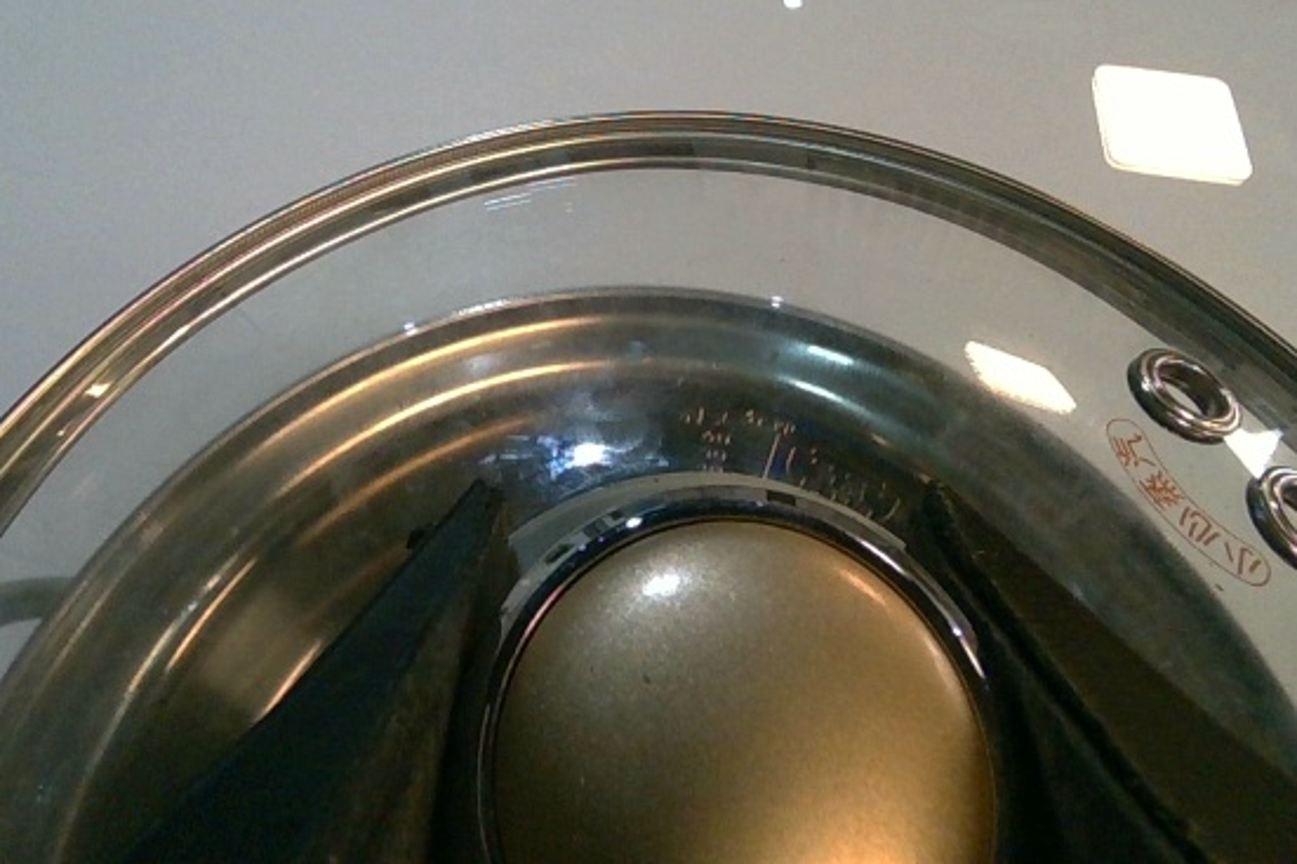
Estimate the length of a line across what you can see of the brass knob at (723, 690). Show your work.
True size: about 4.0 cm
Edge pixels: (507, 690), (982, 690)
Size in the image = 982 - 507 = 475 px
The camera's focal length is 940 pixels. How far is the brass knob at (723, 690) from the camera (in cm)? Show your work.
Distance = focal length * true size / size in the image = 940 * 4.0 / 475 = 7.9 cm
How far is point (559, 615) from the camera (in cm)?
8.0
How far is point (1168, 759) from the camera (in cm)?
6.4
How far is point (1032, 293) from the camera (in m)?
0.173
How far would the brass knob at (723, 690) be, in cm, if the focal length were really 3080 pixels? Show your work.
Distance = focal length * true size / size in the image = 3080 * 4.0 / 475 = 25.9 cm
